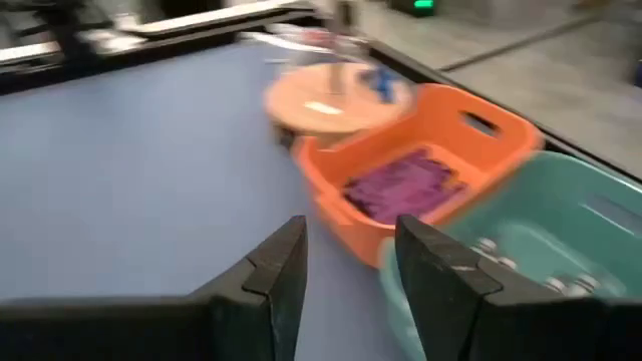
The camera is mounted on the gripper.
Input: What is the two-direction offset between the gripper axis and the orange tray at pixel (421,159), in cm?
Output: Right by 7.7 centimetres, then down by 2.7 centimetres.
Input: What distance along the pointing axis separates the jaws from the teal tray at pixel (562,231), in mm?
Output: 94 millimetres.
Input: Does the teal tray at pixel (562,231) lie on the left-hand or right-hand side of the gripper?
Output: Right.
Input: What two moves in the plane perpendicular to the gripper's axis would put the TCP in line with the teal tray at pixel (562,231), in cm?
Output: Right by 15.1 centimetres, then down by 5.2 centimetres.
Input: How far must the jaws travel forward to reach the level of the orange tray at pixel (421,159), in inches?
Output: 6.8 inches.
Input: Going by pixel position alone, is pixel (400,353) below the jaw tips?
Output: Yes.
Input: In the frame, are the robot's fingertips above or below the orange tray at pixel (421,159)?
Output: Below.
